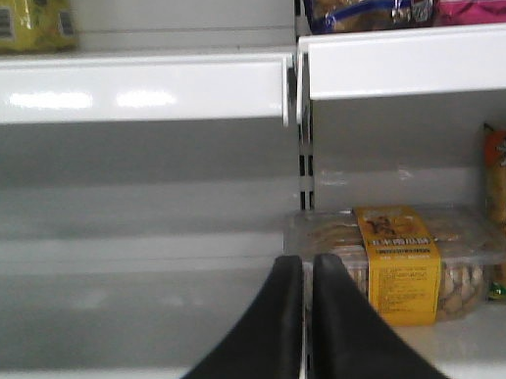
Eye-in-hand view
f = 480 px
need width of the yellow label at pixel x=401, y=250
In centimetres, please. 7.1 cm
